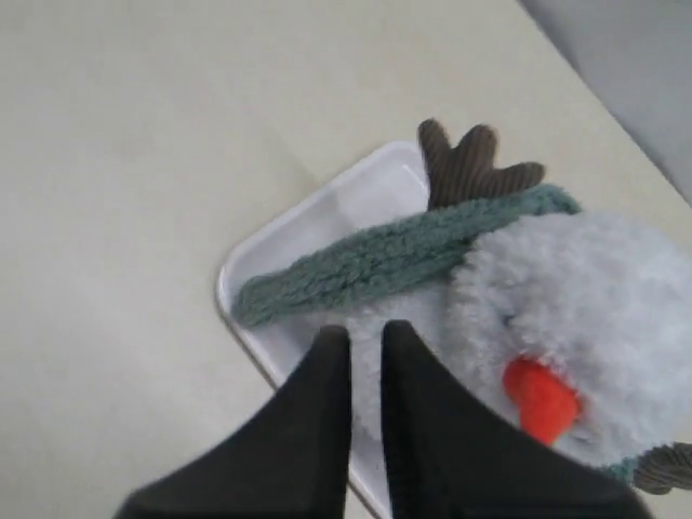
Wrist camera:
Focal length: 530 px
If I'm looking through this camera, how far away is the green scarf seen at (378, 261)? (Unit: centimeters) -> Approximately 25.4 centimeters.
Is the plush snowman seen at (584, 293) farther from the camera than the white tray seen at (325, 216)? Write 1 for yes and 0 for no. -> 0
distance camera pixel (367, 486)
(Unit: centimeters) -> 32.0 centimeters, roughly.
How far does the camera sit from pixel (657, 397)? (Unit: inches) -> It's roughly 7.5 inches from the lens.
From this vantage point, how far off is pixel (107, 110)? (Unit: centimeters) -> About 34.1 centimeters from the camera.
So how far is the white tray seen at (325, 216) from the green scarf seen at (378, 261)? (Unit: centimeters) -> roughly 12.7 centimeters
